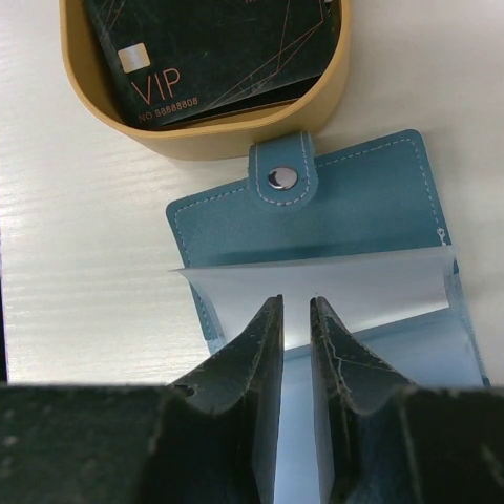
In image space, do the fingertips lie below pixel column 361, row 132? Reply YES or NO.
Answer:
YES.
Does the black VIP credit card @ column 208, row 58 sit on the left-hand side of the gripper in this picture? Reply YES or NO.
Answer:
YES.
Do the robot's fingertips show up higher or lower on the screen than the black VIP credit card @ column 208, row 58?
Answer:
Lower.
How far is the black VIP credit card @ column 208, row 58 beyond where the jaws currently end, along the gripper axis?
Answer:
Roughly 0.085 meters.
